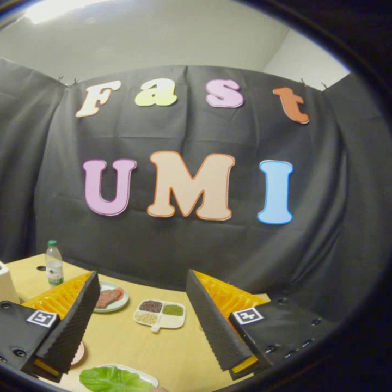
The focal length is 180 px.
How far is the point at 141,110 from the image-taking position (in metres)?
0.75

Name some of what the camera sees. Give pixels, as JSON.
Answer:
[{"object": "desk", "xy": [131, 343]}, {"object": "tray", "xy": [147, 376]}]

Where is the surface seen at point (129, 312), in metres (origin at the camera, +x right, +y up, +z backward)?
(-0.178, -0.423, -0.420)

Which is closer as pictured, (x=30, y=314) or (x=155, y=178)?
(x=30, y=314)

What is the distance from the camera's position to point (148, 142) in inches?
28.64

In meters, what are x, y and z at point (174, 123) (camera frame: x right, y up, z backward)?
(-0.077, 0.368, -0.728)

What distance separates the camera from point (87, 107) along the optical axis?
79.3 centimetres

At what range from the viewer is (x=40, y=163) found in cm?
75.5

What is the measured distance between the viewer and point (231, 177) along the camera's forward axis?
0.70 meters

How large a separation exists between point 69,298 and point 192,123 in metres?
0.79

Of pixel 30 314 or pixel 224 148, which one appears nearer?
pixel 30 314

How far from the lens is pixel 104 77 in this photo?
0.81m

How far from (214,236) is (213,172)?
11.04 inches

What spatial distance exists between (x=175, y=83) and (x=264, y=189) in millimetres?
735

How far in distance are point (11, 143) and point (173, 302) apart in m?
1.19

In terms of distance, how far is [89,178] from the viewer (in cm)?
73.2

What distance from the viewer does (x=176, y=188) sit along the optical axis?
70.4 centimetres

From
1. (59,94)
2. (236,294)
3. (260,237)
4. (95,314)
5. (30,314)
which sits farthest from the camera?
(59,94)
